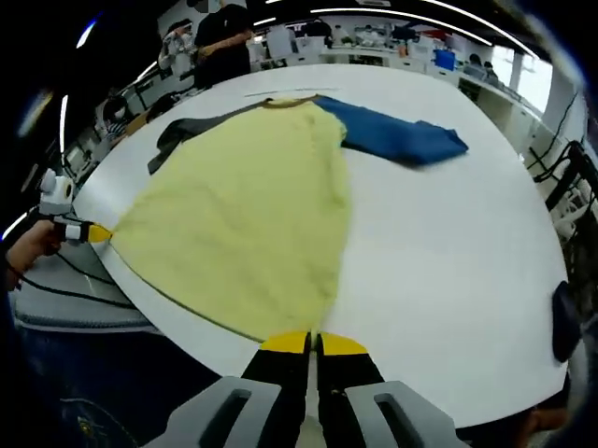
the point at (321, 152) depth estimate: 8.7 inches
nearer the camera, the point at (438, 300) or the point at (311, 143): the point at (438, 300)
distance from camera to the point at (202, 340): 4.9 inches
